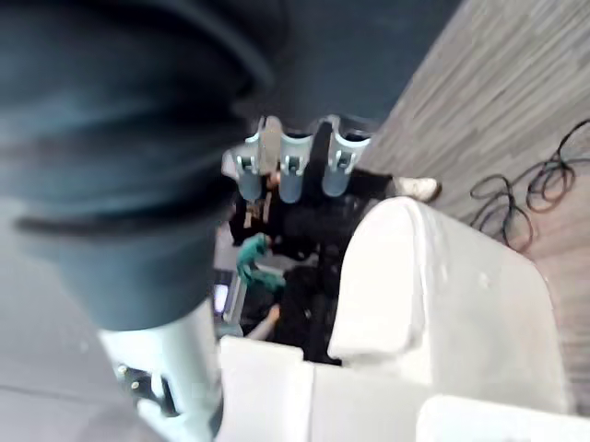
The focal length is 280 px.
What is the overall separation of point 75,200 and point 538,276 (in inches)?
36.35

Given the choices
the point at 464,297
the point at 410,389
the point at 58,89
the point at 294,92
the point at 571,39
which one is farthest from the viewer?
the point at 571,39

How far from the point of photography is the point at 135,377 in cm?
7.1

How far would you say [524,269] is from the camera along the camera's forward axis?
691mm

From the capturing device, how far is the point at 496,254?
0.680 meters

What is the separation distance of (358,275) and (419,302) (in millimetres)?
214

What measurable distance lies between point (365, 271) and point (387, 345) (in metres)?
0.221

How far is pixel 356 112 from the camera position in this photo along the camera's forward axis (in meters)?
0.066

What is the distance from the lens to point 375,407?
1.562ft

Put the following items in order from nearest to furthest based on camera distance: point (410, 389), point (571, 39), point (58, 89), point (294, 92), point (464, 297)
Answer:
point (58, 89) < point (294, 92) < point (410, 389) < point (464, 297) < point (571, 39)

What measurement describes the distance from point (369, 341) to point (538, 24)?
1088 mm

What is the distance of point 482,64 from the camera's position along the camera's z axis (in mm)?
1045

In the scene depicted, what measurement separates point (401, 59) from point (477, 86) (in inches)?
51.46

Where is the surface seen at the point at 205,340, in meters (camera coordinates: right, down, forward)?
(-0.024, 0.031, 0.078)

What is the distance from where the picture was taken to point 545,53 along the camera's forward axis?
796 mm

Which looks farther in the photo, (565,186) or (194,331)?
(565,186)

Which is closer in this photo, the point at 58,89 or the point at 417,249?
the point at 58,89

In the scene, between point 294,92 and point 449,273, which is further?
point 449,273

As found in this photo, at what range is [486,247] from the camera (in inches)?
26.80

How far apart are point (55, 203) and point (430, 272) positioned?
0.657 metres

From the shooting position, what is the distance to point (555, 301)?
63.2cm

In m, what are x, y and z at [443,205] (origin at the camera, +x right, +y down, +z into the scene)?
(0.597, -0.100, 1.074)

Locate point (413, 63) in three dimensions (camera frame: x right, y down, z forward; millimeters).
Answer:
(25, -33, 55)
